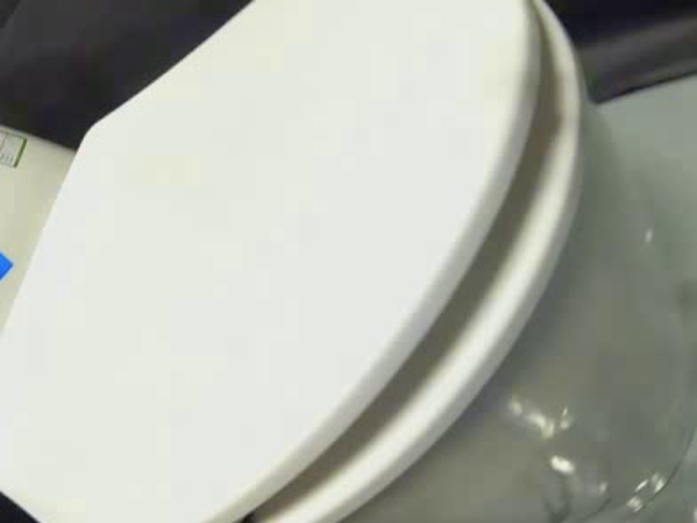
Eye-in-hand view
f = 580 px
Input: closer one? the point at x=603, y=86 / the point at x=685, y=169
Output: The point at x=685, y=169.
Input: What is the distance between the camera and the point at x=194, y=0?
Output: 553mm.
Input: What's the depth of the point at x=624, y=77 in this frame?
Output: 546mm.
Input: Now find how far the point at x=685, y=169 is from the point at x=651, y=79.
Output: 137mm.
